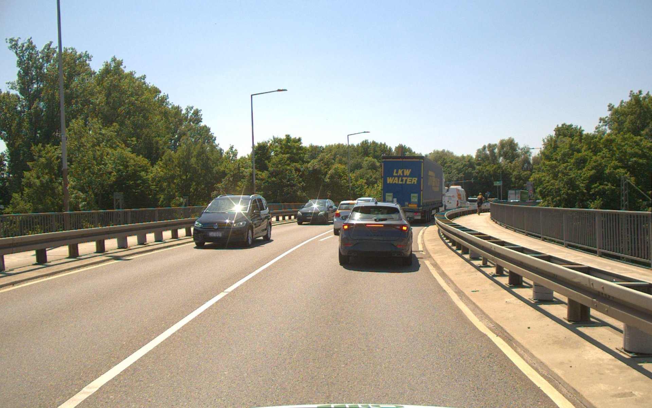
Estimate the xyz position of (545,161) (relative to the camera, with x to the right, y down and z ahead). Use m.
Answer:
(28.42, -4.96, 72.90)

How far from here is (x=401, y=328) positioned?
6.61 meters

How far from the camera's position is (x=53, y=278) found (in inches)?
427

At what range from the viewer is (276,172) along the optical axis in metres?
61.0

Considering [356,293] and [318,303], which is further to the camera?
[356,293]

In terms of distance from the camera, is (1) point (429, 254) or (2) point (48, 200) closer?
(1) point (429, 254)

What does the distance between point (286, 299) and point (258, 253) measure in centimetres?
755

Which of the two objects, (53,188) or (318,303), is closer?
(318,303)

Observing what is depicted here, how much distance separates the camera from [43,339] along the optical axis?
615 centimetres

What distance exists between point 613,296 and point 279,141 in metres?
61.7

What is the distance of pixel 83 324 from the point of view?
6.89 meters

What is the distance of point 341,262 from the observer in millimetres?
12874

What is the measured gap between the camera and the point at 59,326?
6.82m

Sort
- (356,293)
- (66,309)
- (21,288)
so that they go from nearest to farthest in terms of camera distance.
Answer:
(66,309), (356,293), (21,288)

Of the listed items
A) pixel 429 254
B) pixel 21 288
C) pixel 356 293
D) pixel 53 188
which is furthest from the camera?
pixel 53 188

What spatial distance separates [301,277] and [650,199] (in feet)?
227

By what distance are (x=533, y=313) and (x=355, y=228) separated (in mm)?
5599

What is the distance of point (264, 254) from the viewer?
50.1 ft

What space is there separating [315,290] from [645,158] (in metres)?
72.4

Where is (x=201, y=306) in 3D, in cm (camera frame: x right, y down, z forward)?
(-190, 147, 802)

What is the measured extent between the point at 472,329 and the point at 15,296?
7086 mm

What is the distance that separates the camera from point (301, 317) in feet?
23.8

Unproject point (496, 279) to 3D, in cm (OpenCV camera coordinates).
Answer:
(290, 132, 962)
